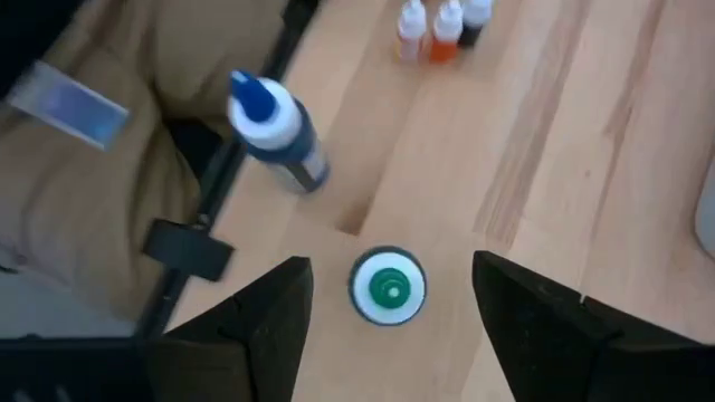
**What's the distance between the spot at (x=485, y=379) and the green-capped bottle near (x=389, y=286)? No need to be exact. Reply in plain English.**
As the crow flies, the spot at (x=485, y=379) to the green-capped bottle near (x=389, y=286) is 0.13 meters.

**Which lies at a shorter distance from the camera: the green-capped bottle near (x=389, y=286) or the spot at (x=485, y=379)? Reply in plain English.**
The green-capped bottle near (x=389, y=286) and the spot at (x=485, y=379) differ in depth, and the closer of them is the green-capped bottle near (x=389, y=286).

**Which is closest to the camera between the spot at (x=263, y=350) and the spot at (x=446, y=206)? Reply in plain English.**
Comparing how far the spot at (x=263, y=350) and the spot at (x=446, y=206) are from the camera, the nearer is the spot at (x=263, y=350).

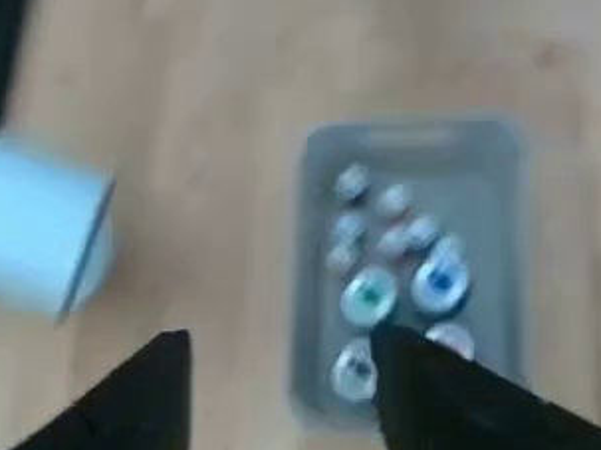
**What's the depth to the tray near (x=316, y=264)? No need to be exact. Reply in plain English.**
Seen from the camera, the tray near (x=316, y=264) lies at a depth of 0.46 meters.

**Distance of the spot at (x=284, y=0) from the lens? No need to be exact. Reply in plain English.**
From the lens, the spot at (x=284, y=0) is about 0.56 meters away.

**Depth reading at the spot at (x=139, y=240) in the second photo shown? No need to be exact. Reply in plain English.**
Looking through the camera, the spot at (x=139, y=240) in the second photo shown is about 0.51 meters away.

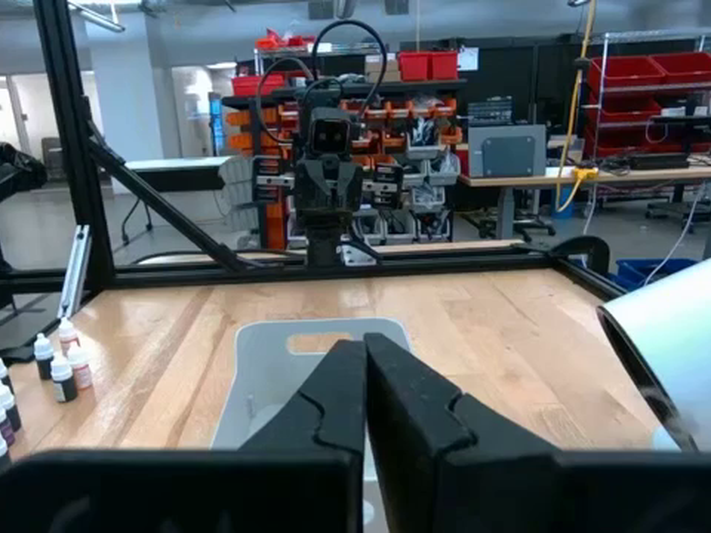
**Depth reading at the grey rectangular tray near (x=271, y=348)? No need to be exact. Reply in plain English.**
The grey rectangular tray near (x=271, y=348) appears at a camera distance of 0.41 meters.

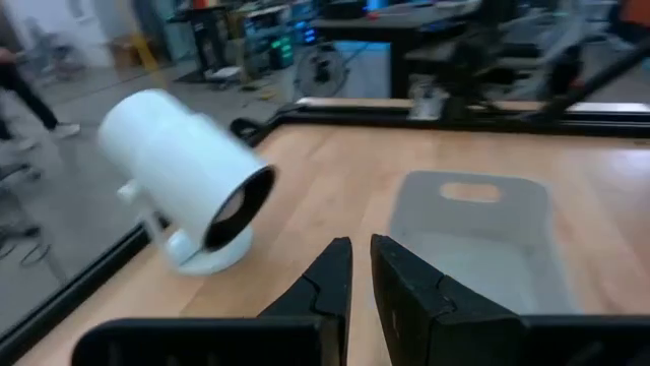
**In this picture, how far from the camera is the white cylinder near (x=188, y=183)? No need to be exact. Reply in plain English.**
The camera sees the white cylinder near (x=188, y=183) at a depth of 0.30 meters.

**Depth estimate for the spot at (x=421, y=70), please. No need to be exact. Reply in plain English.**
The camera is separated from the spot at (x=421, y=70) by 0.97 meters.

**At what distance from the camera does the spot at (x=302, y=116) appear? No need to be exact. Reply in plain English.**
The distance between the camera and the spot at (x=302, y=116) comes out to 0.73 meters.

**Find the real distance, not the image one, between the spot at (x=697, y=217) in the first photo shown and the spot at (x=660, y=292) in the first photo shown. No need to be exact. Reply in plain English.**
From the spot at (x=697, y=217) in the first photo shown to the spot at (x=660, y=292) in the first photo shown it is 0.05 meters.

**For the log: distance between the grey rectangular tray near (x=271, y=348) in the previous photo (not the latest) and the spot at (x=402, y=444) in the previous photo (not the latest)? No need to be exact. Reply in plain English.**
The actual distance between the grey rectangular tray near (x=271, y=348) in the previous photo (not the latest) and the spot at (x=402, y=444) in the previous photo (not the latest) is close to 0.35 meters.

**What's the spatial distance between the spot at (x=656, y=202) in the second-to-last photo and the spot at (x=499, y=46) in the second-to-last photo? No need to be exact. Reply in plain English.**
In the real scene, the spot at (x=656, y=202) in the second-to-last photo and the spot at (x=499, y=46) in the second-to-last photo are separated by 1.76 meters, point to point.

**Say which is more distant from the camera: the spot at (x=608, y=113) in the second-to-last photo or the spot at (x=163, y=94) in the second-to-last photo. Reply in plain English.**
Comparing the spot at (x=608, y=113) in the second-to-last photo with the spot at (x=163, y=94) in the second-to-last photo, the object at greater depth is the spot at (x=163, y=94) in the second-to-last photo.

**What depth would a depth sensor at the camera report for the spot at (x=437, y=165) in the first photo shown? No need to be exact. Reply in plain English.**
The z-distance from the camera to the spot at (x=437, y=165) in the first photo shown is 0.24 meters.

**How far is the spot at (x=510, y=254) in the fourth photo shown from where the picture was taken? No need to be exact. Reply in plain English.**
Looking through the camera, the spot at (x=510, y=254) in the fourth photo shown is about 0.34 meters away.

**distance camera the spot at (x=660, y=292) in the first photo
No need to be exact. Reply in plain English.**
The spot at (x=660, y=292) in the first photo is at a depth of 0.22 meters.

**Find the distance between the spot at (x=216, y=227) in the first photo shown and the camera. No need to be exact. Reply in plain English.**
The spot at (x=216, y=227) in the first photo shown has a depth from the camera of 0.24 meters.

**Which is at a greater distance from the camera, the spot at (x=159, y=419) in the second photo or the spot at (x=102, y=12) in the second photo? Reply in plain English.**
Between the spot at (x=159, y=419) in the second photo and the spot at (x=102, y=12) in the second photo, the more distant from the lens is the spot at (x=102, y=12) in the second photo.

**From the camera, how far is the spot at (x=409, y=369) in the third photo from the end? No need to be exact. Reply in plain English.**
From the look of it, the spot at (x=409, y=369) in the third photo from the end is 0.09 meters from the camera.

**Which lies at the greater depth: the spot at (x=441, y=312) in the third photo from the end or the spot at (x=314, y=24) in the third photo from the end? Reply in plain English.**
Seen from the camera, of the spot at (x=441, y=312) in the third photo from the end and the spot at (x=314, y=24) in the third photo from the end the further one is the spot at (x=314, y=24) in the third photo from the end.

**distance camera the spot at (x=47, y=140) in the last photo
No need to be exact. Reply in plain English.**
From where the picture was taken, the spot at (x=47, y=140) in the last photo is about 3.20 meters away.

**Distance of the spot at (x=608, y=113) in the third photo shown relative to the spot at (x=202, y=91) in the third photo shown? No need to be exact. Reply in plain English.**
Between the spot at (x=202, y=91) in the third photo shown and the spot at (x=608, y=113) in the third photo shown, the distance is 3.54 meters.

